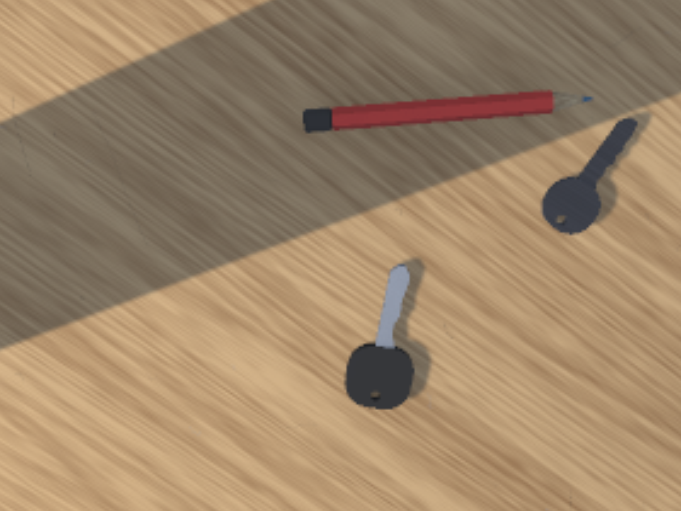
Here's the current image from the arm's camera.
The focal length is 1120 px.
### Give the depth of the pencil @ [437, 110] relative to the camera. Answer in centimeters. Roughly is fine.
Approximately 40 cm.

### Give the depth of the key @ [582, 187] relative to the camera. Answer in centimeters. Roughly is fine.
Approximately 42 cm.

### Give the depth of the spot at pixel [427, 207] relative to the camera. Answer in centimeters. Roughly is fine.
Approximately 42 cm.

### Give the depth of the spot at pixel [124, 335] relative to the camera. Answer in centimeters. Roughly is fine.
Approximately 43 cm.

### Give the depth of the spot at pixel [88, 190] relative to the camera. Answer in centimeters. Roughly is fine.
Approximately 41 cm.

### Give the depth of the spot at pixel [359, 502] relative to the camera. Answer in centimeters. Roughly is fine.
Approximately 45 cm.

